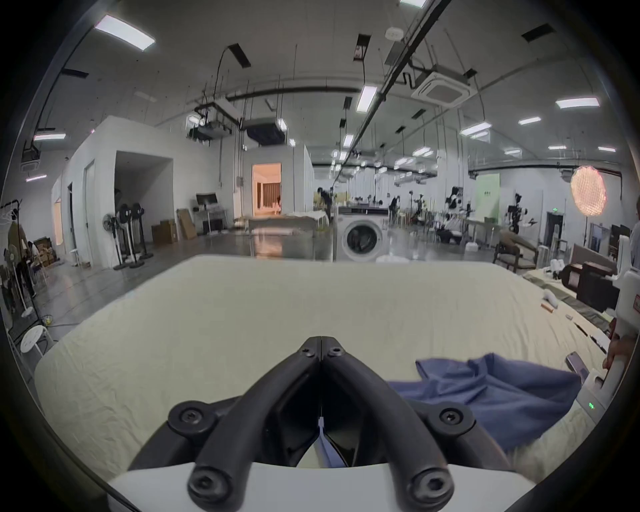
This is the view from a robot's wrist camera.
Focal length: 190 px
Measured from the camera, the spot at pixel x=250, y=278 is 2.5 ft away.
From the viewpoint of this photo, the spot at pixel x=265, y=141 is 18.5 ft away.
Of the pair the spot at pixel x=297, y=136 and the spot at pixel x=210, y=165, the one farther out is the spot at pixel x=297, y=136.
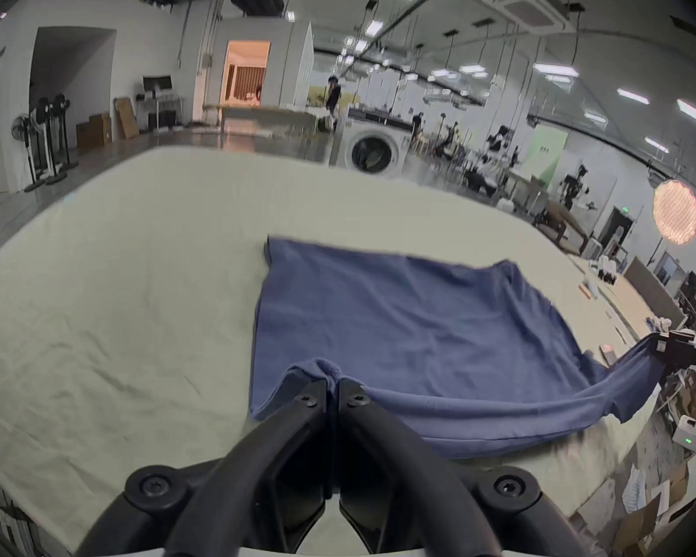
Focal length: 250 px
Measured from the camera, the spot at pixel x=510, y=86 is 15.2 ft away.
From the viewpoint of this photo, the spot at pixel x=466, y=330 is 1.2 ft away.
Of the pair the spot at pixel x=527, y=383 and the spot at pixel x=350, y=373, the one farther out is the spot at pixel x=527, y=383.
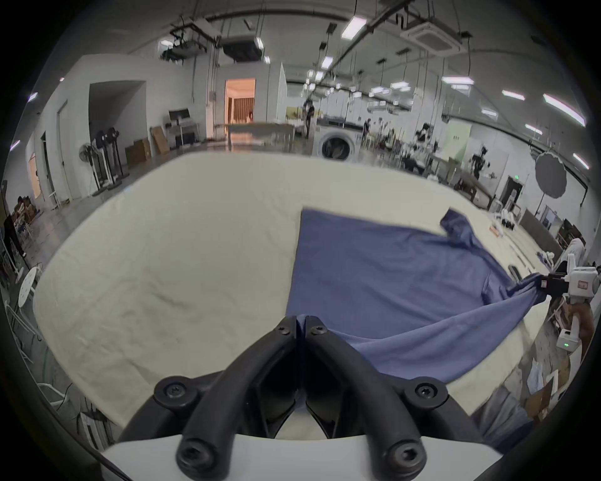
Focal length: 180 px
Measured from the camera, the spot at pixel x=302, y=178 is 2.1 ft away.
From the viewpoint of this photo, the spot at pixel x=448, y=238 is 1.3 ft away.
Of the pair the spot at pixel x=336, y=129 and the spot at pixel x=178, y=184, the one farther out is the spot at pixel x=336, y=129.
